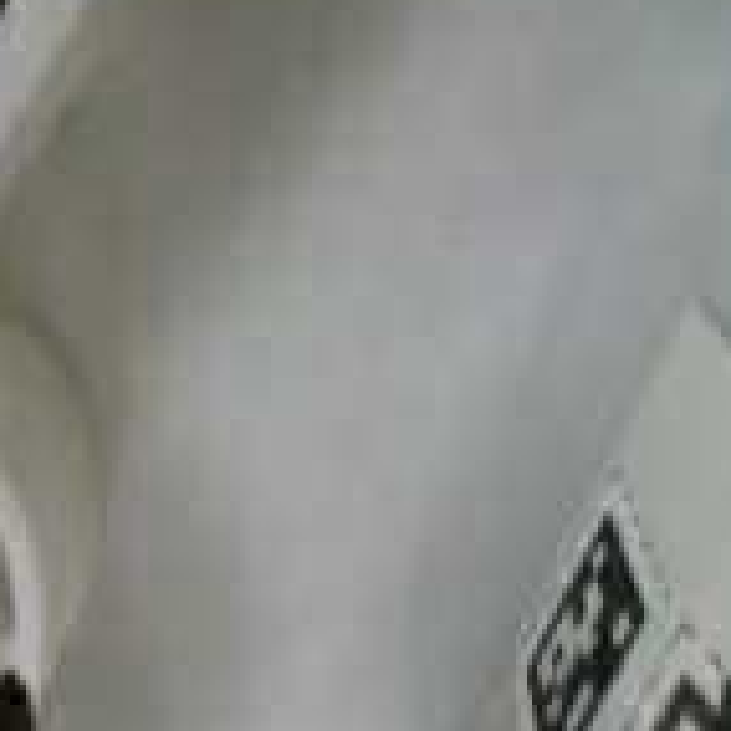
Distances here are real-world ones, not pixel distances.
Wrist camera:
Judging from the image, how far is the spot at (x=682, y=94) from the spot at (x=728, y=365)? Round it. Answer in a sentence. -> Measured in 3D, the distance from the spot at (x=682, y=94) to the spot at (x=728, y=365) is 1 inch.
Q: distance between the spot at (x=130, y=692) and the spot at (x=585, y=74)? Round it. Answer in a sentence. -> The spot at (x=130, y=692) and the spot at (x=585, y=74) are 4 inches apart.
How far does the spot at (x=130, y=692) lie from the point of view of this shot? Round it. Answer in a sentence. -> The distance between the lens and the spot at (x=130, y=692) is 6 inches.
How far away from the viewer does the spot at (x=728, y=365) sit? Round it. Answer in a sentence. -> In this image, the depth of the spot at (x=728, y=365) is roughly 5 inches.
